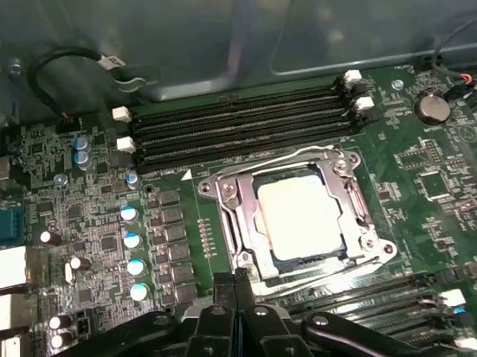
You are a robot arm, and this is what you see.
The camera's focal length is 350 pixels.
(1) The cpu width?
Options: 1.0 inches | 0.6 inches | 1.8 inches
Solution: 1.8 inches
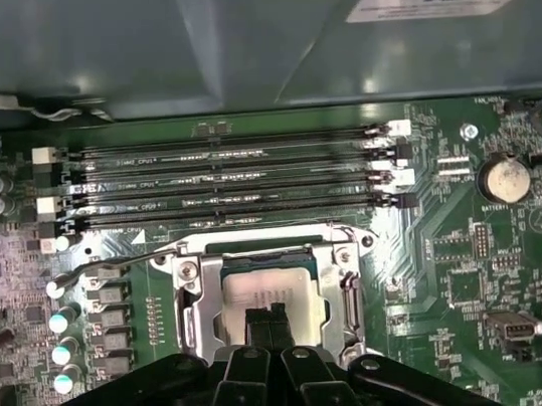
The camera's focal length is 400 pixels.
(2) The round silvery coin battery width?
Options: 0.9 inches | 0.5 inches | 0.3 inches | 0.2 inches
Solution: 0.9 inches
